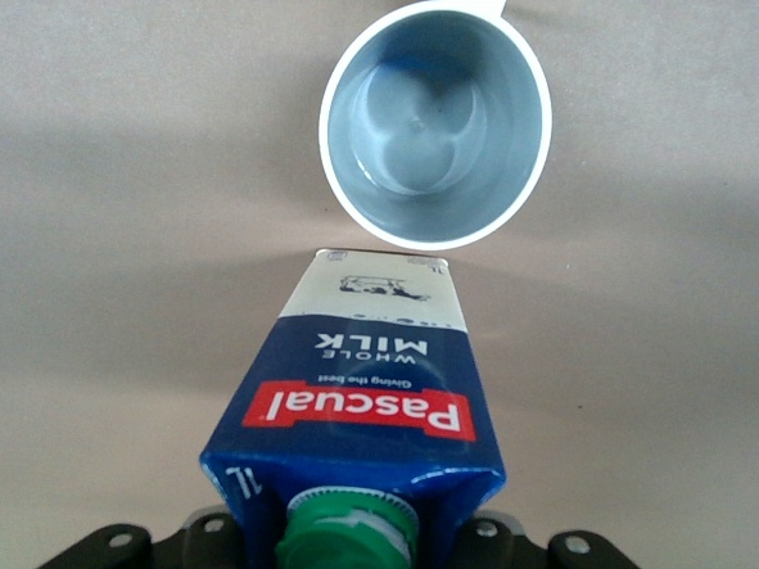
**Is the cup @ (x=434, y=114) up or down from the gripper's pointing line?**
Up

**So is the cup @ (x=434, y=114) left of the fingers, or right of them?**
Right

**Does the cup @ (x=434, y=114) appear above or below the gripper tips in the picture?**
Above

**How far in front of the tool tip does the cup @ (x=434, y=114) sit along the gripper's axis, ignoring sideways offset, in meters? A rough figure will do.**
About 0.11 meters

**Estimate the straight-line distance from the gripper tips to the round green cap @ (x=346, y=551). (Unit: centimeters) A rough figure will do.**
About 6 centimeters

